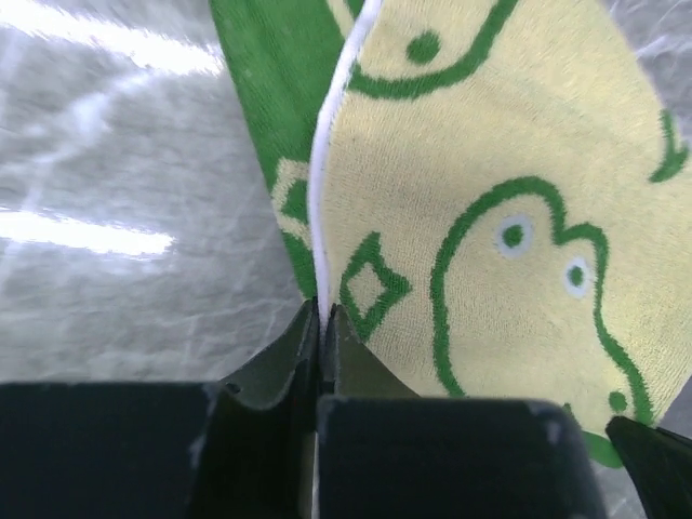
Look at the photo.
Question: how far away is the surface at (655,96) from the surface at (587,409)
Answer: Just about 15.7cm.

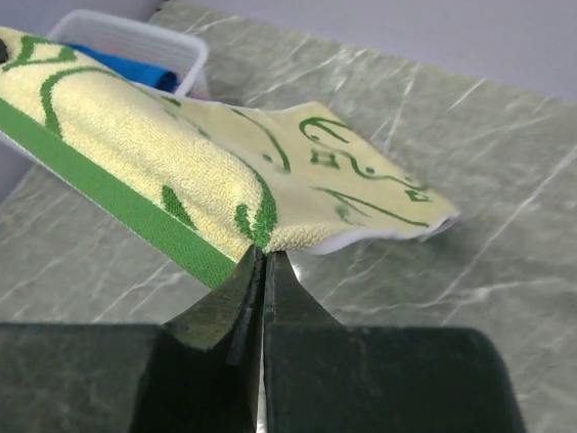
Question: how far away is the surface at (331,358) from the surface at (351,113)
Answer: Just about 57.3cm.

